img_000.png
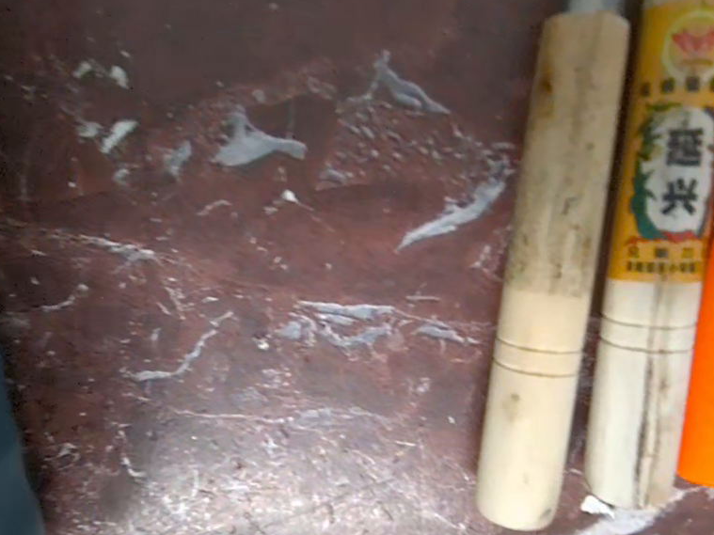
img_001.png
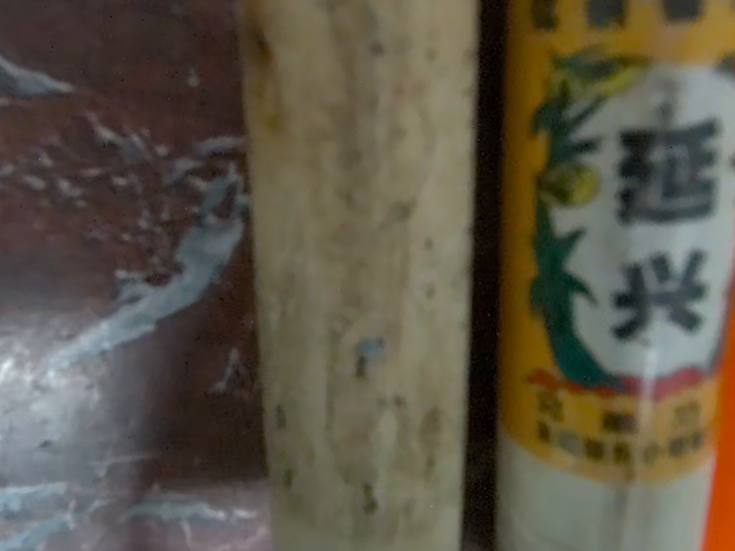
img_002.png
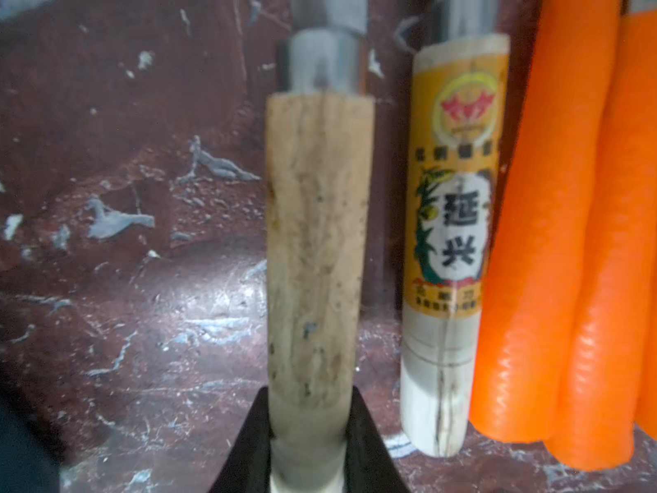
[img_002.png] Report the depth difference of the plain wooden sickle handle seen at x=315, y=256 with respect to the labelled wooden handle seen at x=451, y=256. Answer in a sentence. My estimate is -0.025 metres.
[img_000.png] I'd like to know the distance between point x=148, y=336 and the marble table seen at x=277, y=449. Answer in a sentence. It's about 0.052 metres.
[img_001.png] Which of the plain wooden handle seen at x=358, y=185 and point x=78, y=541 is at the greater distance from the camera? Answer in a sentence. Point x=78, y=541, it's more distant.
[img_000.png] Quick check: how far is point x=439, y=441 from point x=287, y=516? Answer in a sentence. It's about 0.055 metres.
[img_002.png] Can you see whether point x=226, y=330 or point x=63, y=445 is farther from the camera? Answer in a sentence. Point x=63, y=445 lies farther out.
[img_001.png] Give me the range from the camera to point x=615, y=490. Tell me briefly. Around 0.075 metres.
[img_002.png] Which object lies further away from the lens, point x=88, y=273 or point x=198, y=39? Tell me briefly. Point x=88, y=273.
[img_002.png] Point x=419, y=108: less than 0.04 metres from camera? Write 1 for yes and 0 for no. 0
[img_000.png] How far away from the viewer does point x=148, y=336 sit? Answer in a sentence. The depth is 0.193 metres.
